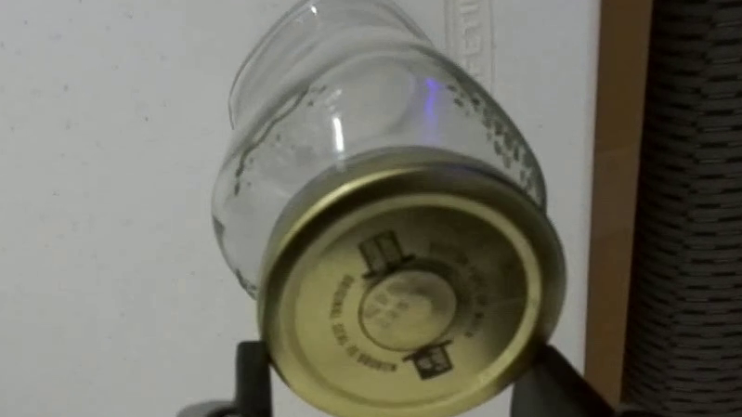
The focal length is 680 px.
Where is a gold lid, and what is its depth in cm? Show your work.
Location: (412, 285)
Opposite edges: (260, 286), (564, 286)
Span in the image = 564 − 260 = 304 px
Physical span ≈ 6.7 cm
Depth = focal length × physical span / span in the image = 680 × 6.7 / 304 = 15.0 cm
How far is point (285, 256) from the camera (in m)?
0.144
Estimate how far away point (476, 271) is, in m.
0.148
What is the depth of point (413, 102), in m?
0.146
